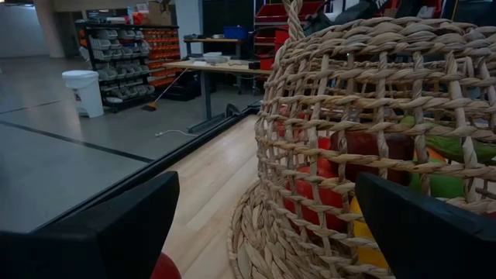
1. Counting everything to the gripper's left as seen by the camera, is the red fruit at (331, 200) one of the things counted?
no
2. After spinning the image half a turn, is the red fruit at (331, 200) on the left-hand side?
yes
